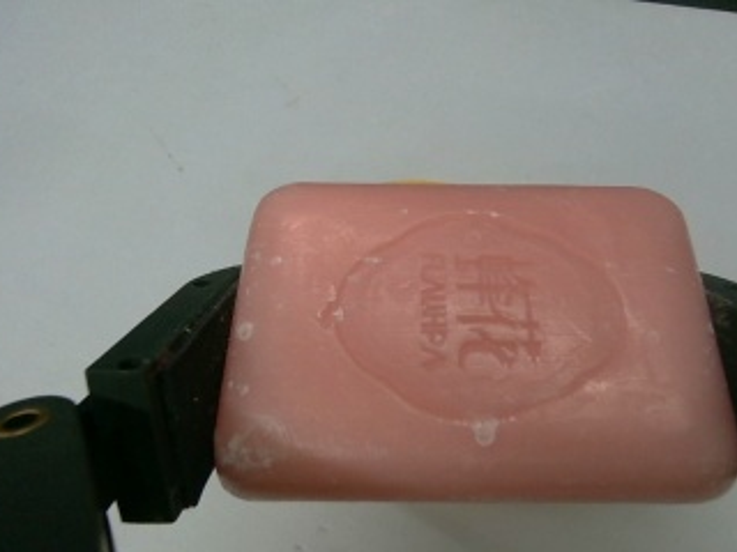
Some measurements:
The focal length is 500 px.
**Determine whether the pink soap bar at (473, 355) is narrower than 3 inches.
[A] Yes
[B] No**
A

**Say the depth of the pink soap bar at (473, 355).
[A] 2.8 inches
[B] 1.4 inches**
A

